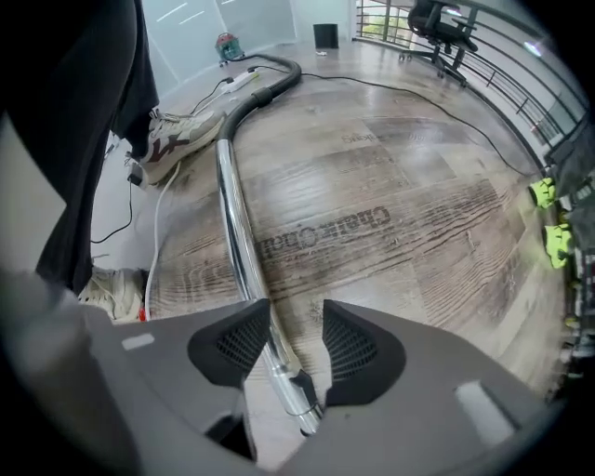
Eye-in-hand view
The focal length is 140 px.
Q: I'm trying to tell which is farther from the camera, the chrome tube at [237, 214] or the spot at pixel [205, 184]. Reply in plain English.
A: In this photo, of the chrome tube at [237, 214] and the spot at pixel [205, 184], the more distant one is the spot at pixel [205, 184].
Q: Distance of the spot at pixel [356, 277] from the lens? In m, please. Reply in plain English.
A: The depth of the spot at pixel [356, 277] is 0.163m.
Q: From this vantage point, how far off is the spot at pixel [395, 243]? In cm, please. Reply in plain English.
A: The spot at pixel [395, 243] sits 16.7cm from the camera.
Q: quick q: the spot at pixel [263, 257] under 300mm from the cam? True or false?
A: True
